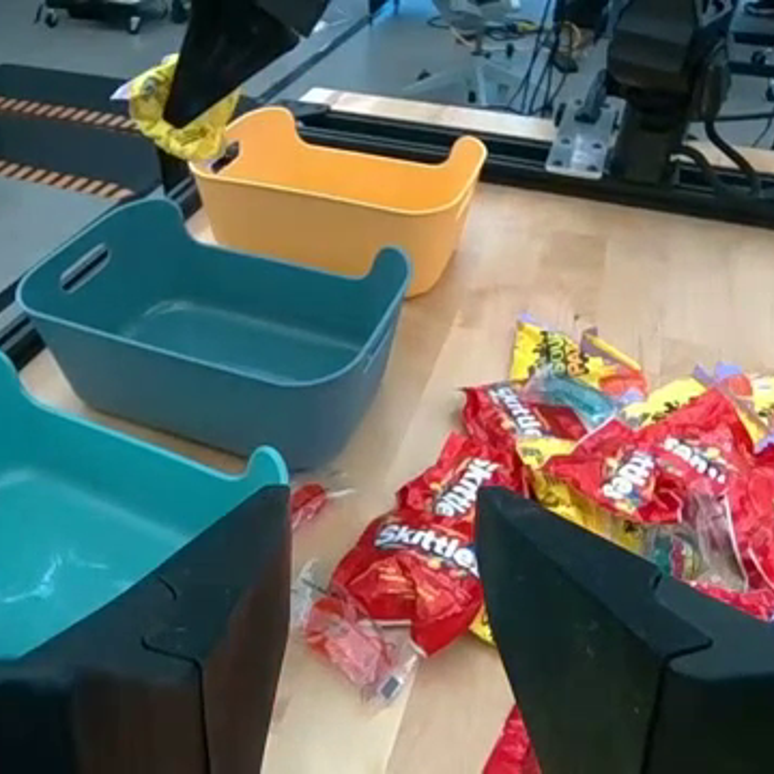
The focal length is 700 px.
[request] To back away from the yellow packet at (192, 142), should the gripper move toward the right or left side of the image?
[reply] right
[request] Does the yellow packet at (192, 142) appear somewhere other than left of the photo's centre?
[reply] no
